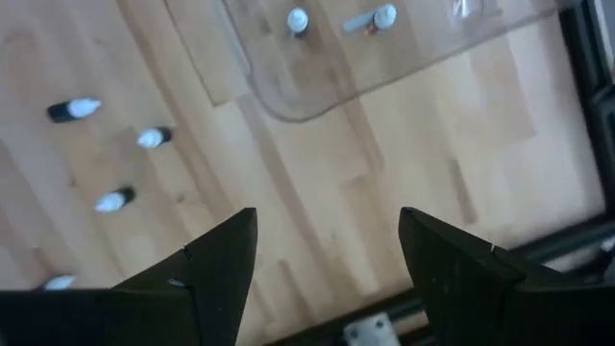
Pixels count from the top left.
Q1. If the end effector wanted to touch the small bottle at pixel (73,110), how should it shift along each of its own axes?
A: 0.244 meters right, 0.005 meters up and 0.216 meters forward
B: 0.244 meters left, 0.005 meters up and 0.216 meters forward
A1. B: 0.244 meters left, 0.005 meters up and 0.216 meters forward

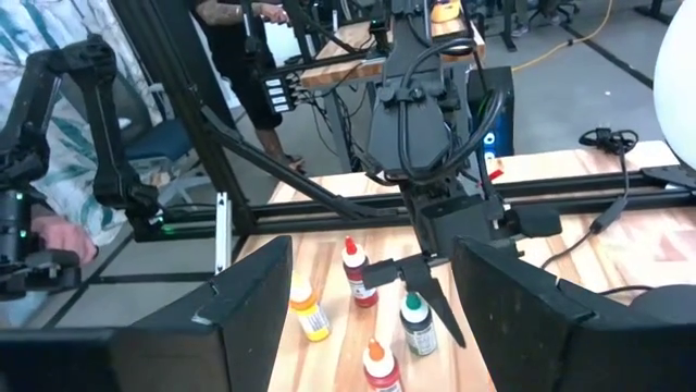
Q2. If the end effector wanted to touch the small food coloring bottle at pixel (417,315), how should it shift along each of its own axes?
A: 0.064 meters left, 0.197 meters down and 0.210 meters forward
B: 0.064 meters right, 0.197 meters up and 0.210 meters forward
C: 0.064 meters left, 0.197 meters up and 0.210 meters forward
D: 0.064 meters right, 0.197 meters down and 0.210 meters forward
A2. D: 0.064 meters right, 0.197 meters down and 0.210 meters forward

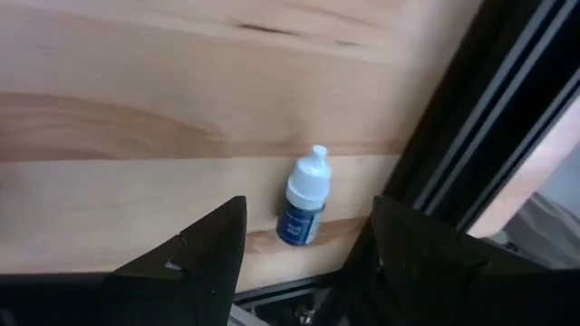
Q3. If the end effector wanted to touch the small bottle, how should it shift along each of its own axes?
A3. 0.002 meters left, 0.006 meters up and 0.014 meters forward

